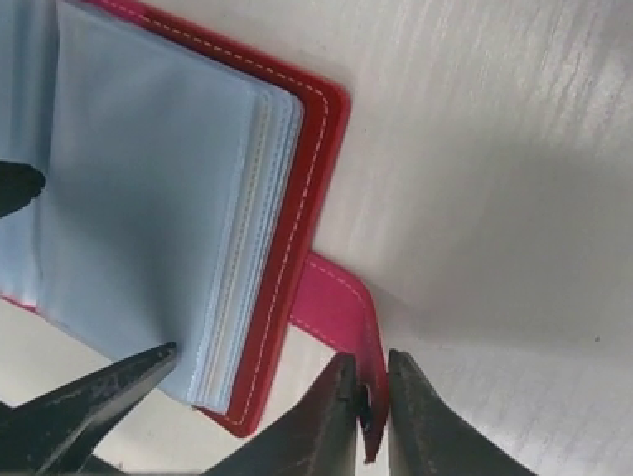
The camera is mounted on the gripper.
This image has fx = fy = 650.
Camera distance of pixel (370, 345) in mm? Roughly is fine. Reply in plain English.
The distance between the lens and pixel (370, 345) is 150 mm.
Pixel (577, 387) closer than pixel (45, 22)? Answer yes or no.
Yes
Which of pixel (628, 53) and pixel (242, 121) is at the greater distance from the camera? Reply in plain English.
Between pixel (628, 53) and pixel (242, 121), the object deeper in the scene is pixel (242, 121).
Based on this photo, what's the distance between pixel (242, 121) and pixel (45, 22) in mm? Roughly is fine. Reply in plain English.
Measured in 3D, the distance from pixel (242, 121) to pixel (45, 22) is 62 mm.
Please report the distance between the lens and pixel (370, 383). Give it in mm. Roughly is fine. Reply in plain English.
In this image, the depth of pixel (370, 383) is roughly 143 mm.
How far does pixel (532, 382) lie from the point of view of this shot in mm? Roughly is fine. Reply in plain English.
Measured from the camera, pixel (532, 382) is 143 mm away.
